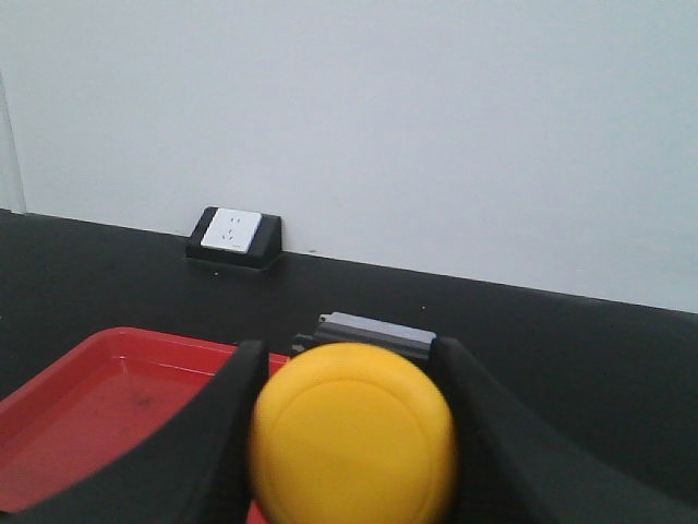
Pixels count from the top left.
Along the camera's viewing axis, the spot at (38, 151) is 106.6 cm out.
Between the spot at (674, 439) and the spot at (37, 229), the nearer to the camera turns out to be the spot at (674, 439).
Seen from the camera, the spot at (664, 452) lies at a depth of 55.6 cm.
From the camera's viewpoint, the farther of the spot at (209, 296) and the spot at (541, 480) is the spot at (209, 296).
The depth at the spot at (354, 168) is 90.1 cm.
